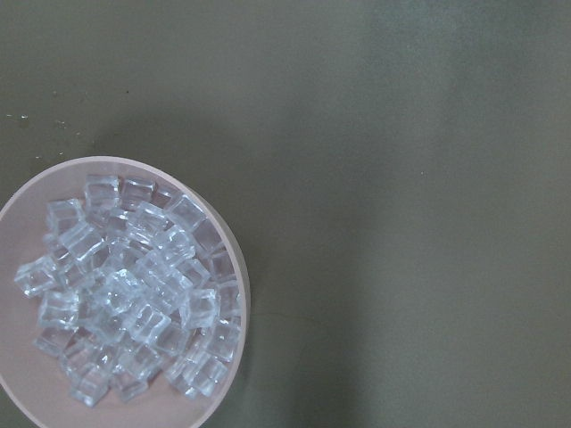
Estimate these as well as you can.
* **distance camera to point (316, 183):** 0.339m
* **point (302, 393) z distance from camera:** 0.346m
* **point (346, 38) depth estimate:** 0.332m
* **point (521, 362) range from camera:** 0.314m
